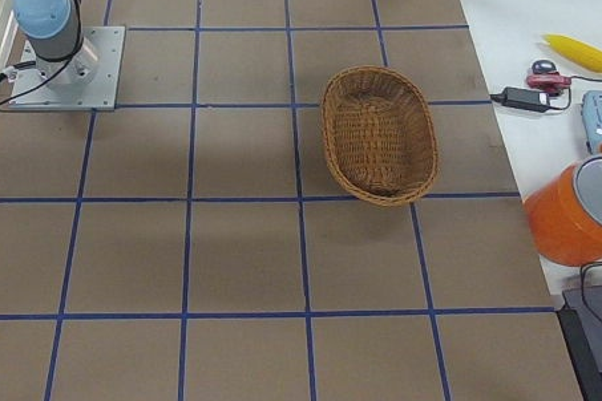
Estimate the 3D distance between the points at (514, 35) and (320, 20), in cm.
57.0
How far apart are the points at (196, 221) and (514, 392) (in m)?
0.670
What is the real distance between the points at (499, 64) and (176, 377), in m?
1.133
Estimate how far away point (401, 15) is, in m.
1.321
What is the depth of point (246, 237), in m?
1.027
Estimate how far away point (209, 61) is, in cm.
125.2
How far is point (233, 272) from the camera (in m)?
0.987
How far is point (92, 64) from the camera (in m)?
1.197
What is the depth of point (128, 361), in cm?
90.9
